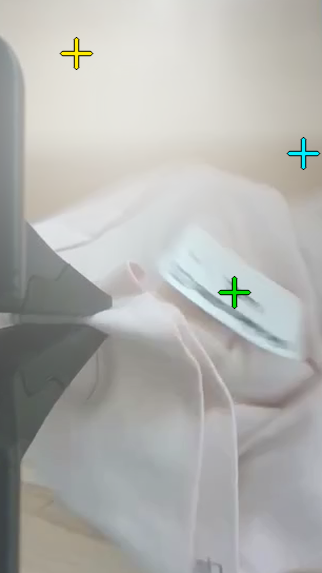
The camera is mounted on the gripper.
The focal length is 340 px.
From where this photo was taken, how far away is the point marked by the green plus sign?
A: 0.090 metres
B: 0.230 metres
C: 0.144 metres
C

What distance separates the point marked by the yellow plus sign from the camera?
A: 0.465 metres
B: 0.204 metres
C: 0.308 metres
B

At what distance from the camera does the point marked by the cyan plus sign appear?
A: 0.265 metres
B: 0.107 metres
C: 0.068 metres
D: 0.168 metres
D

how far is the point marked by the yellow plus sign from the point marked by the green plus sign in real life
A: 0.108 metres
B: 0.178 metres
B

